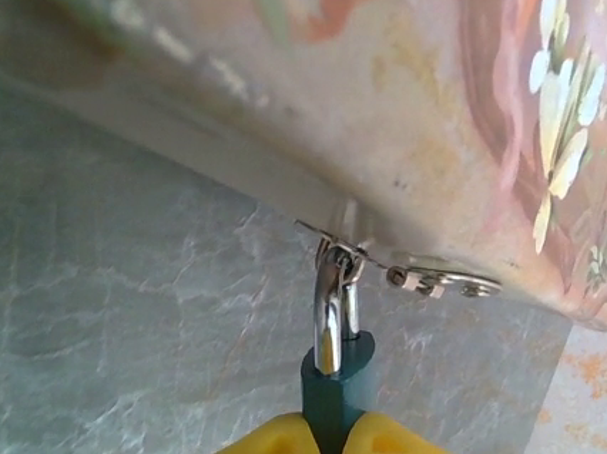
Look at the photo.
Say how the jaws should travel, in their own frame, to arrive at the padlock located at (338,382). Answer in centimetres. right: 0.1 / up: 1.4 / back: 0.0
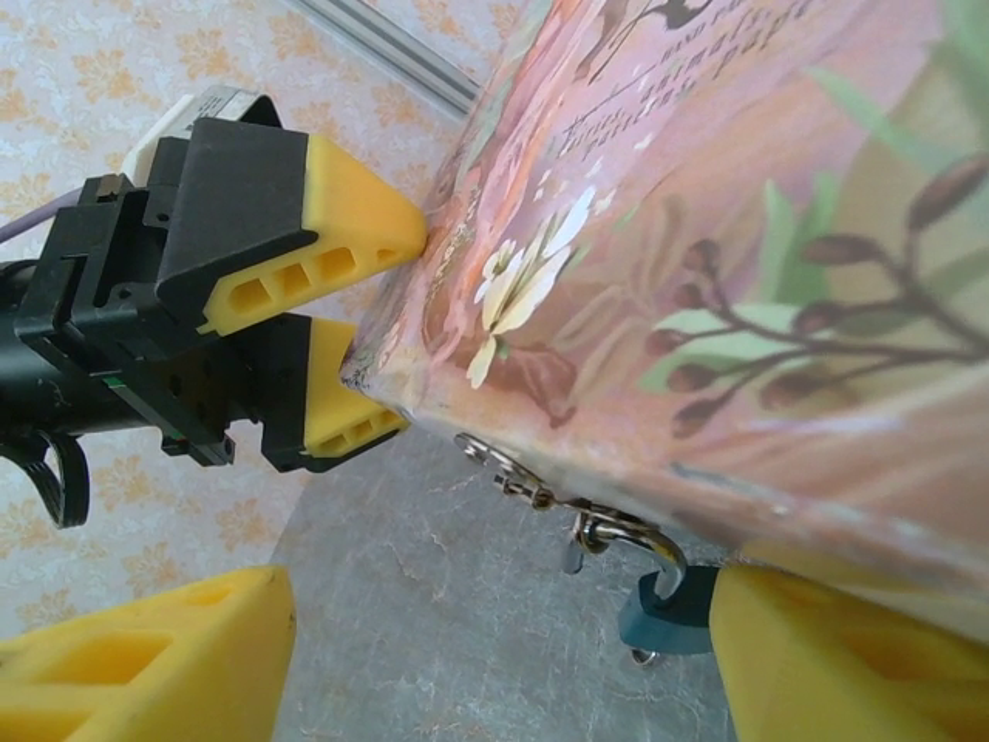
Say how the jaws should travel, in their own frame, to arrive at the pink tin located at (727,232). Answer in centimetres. right: 2.0 / up: 6.0 / back: 1.5
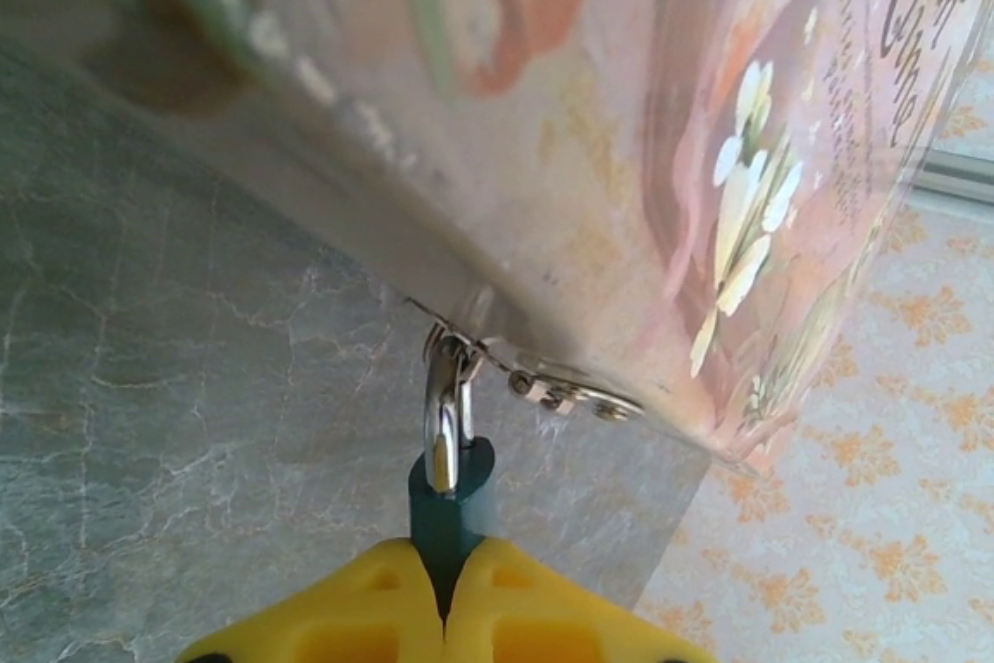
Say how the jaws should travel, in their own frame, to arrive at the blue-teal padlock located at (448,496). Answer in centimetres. right: 0.1 / up: 1.2 / forward: 0.4
